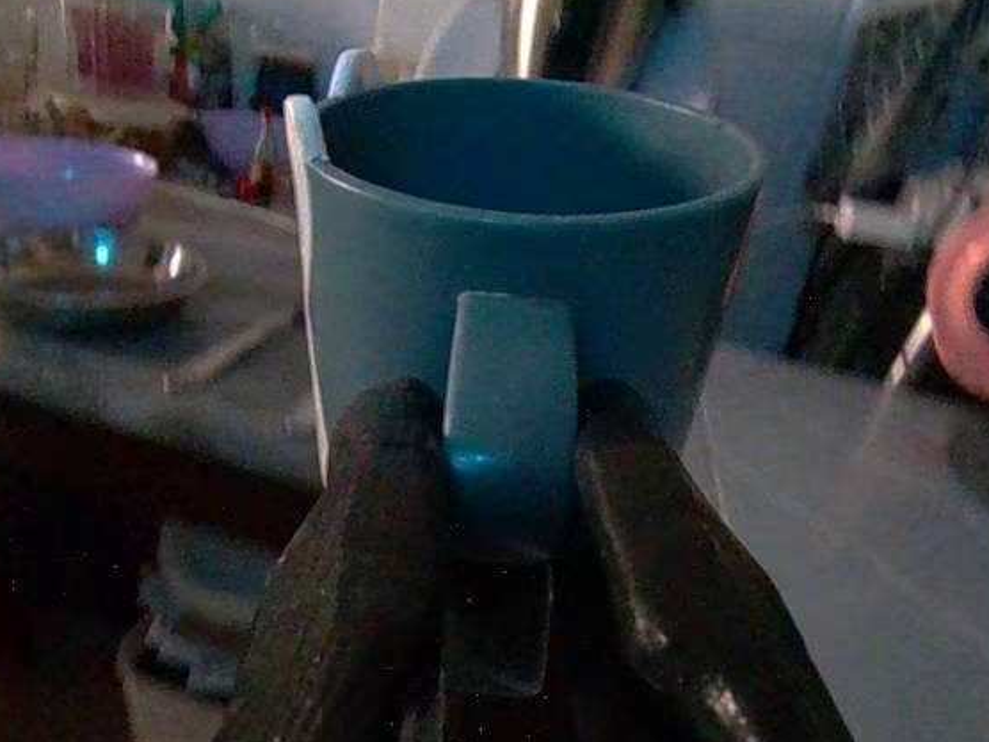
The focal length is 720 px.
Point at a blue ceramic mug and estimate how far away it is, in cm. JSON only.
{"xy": [516, 237], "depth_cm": 8.5}
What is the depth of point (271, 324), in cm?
47.9
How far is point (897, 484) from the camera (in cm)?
38.5
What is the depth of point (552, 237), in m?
0.085
